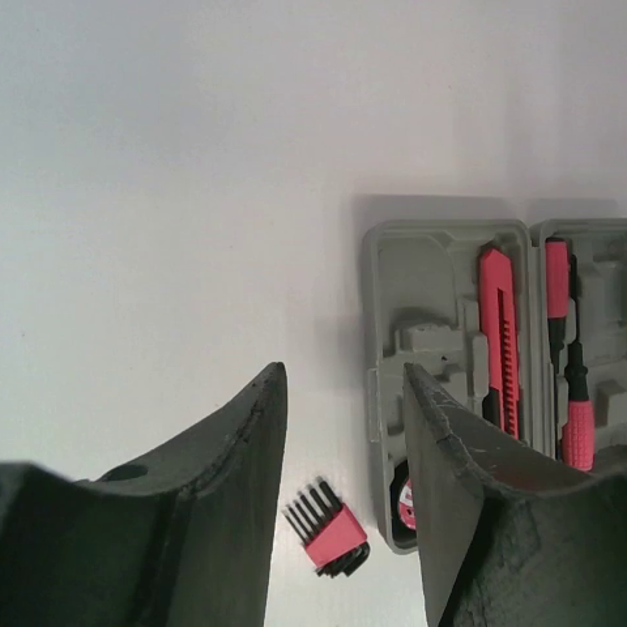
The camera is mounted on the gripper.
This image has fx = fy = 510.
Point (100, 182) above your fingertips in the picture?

Yes

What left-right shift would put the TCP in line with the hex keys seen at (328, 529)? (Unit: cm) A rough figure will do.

Left by 1cm

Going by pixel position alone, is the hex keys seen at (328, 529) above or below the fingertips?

Below

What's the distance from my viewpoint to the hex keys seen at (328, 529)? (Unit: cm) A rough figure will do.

30cm

